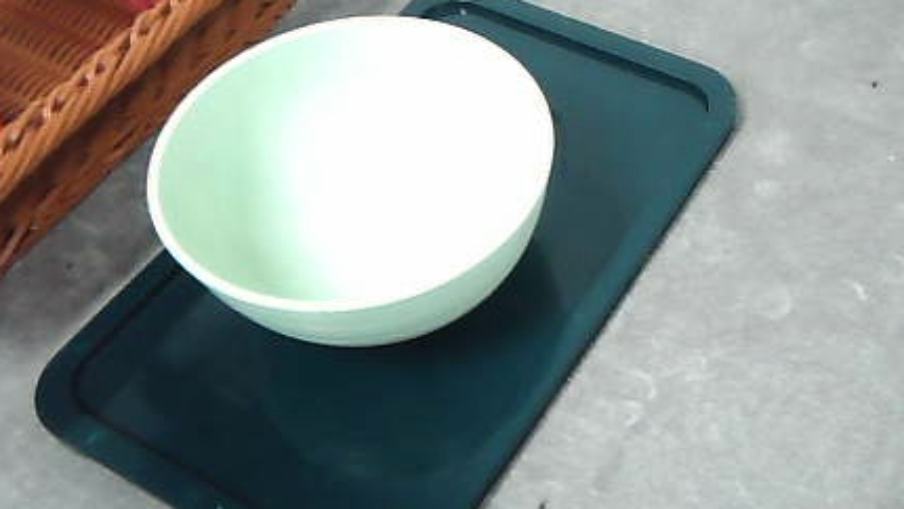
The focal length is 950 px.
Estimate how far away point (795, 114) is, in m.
0.405
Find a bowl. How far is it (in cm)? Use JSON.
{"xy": [347, 179], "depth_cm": 37.1}
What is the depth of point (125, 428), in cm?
33.0
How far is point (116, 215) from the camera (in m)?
0.388
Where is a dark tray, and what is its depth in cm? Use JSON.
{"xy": [343, 463], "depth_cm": 32.0}
